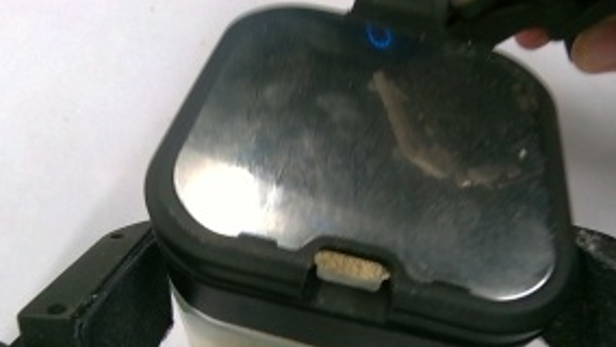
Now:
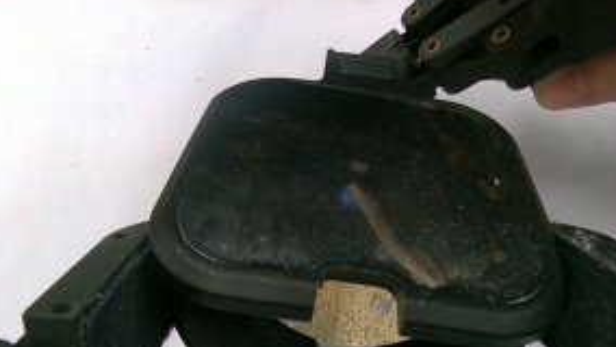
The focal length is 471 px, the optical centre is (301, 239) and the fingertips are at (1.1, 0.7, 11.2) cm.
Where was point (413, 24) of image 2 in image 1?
out of view
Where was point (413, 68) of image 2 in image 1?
[450, 8]
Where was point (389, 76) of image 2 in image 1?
[426, 12]
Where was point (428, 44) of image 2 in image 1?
out of view
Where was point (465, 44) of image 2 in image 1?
out of view
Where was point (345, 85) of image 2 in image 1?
[376, 20]
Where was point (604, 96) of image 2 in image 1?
out of view
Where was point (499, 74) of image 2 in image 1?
[541, 20]
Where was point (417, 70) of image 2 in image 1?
[452, 16]
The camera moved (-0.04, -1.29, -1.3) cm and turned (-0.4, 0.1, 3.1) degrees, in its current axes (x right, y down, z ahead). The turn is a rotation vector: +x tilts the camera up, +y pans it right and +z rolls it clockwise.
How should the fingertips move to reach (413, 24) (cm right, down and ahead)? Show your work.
Match in image 1: out of view, so can't triangulate
Estimated depth ≈ 16.0 cm
Right of the camera = (x − centre x) × depth / focal length = (413 − 301) × 16.0 / 471 = 3.8 cm
Down from the camera = (y − centre y) × depth / focal length = (24 − 239) × 16.0 / 471 = -7.3 cm
From the fingertips = (right, down, depth) − fingertips = (3.8, -7.3, 16.0) − (1.1, 0.7, 11.2) = (2.7, -8.0, 4.8) cm
Between the fingers? no
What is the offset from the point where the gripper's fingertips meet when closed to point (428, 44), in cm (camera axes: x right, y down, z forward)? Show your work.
Match in image 1: out of view, so can't triangulate
Estimated depth ≈ 14.9 cm
Right of the camera = (x − centre x) × depth / focal length = (428 − 301) × 14.9 / 471 = 4.0 cm
Down from the camera = (y − centre y) × depth / focal length = (44 − 239) × 14.9 / 471 = -6.2 cm
From the fingertips = (right, down, depth) − fingertips = (4.0, -6.2, 14.9) − (1.1, 0.7, 11.2) = (2.9, -6.9, 3.7) cm
Between the fingers? no
